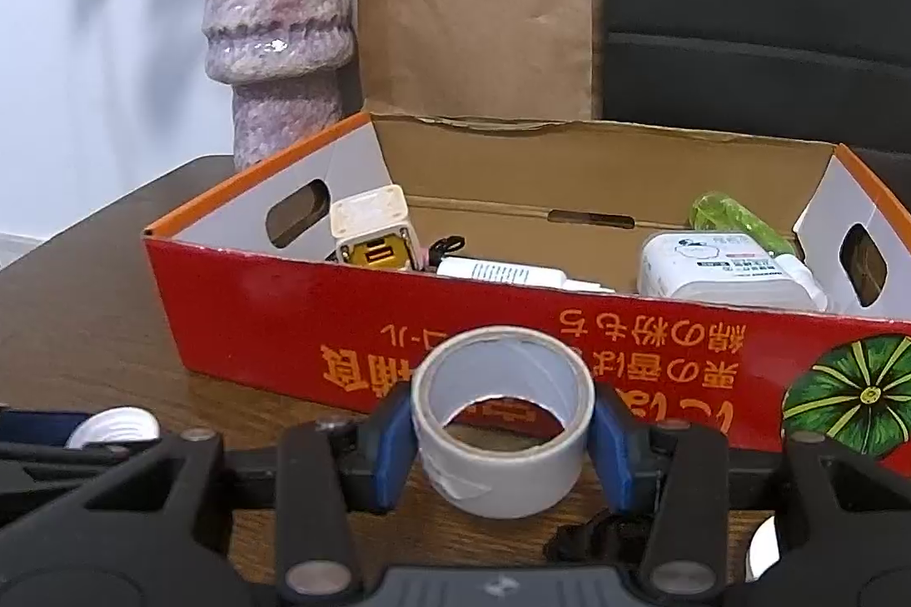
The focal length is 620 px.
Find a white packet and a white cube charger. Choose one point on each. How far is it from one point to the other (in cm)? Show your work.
White packet: at (718, 270), depth ≈ 26.0 cm
White cube charger: at (373, 236), depth ≈ 29.2 cm
Difference across the image ≈ 15.7 cm
Depth difference = 29.2 - 26.0 = 3.2 cm
Straight-line distance = √(difference across the image² + depth difference²) = √(15.7² + 3.2²) = 16.0 cm
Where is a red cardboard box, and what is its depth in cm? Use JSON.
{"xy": [303, 324], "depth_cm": 22.8}
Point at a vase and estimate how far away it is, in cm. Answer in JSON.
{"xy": [276, 32], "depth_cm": 45.2}
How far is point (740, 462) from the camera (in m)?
0.091
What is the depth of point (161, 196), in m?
0.511
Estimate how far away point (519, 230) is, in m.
0.416
